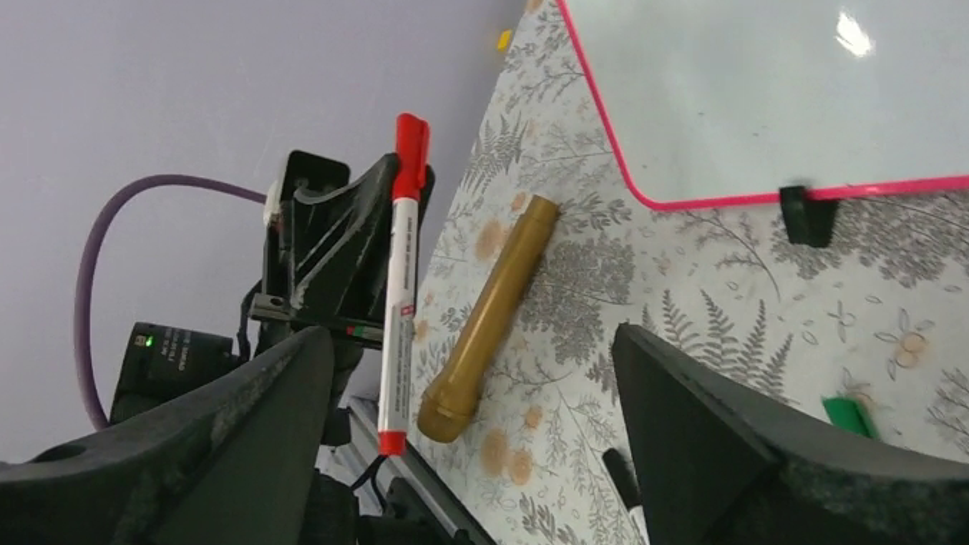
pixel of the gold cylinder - (488, 319)
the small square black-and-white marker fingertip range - small square black-and-white marker not visible
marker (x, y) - (400, 289)
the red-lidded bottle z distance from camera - not in the image
